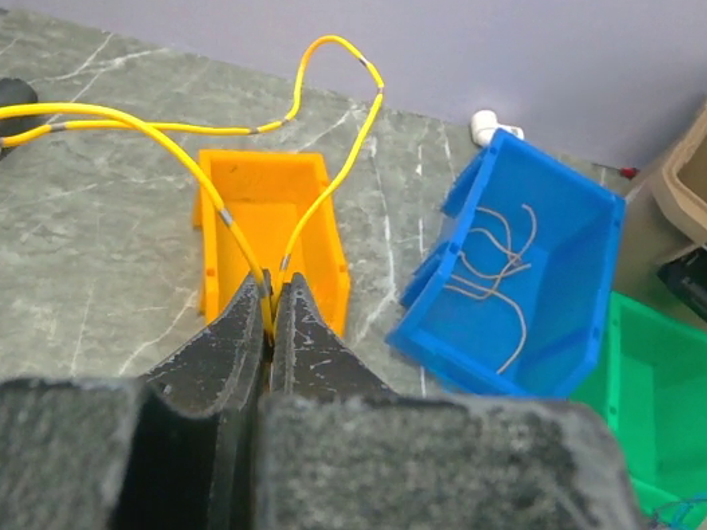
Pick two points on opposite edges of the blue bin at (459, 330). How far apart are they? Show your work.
True size ≈ 15.9 cm
Edges: (438, 241), (604, 317)
Size in pixels = √((604 − 438)² + (317 − 241)²) = 183 px
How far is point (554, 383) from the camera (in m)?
0.50
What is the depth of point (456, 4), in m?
0.62
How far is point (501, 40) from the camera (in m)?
0.65
